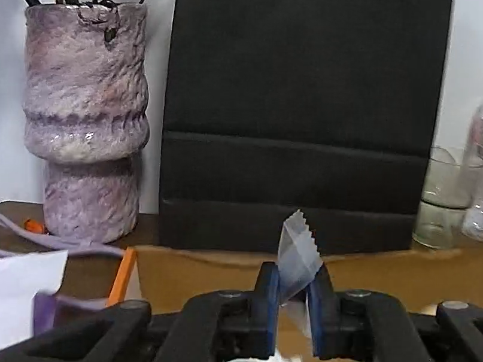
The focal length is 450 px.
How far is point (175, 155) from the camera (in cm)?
39.7
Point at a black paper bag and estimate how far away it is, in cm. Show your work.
Pixel: (304, 70)
Opposite edges: (167, 78), (436, 112)
Apparent size = sqrt((436 - 167)^2 + (112 - 78)^2) = 271 px
Actual size: about 24.8 cm
Depth = focal length * actual size / apparent size = 450 * 24.8 / 271 = 41.2 cm
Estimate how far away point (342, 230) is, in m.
0.437
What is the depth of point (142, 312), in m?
0.090
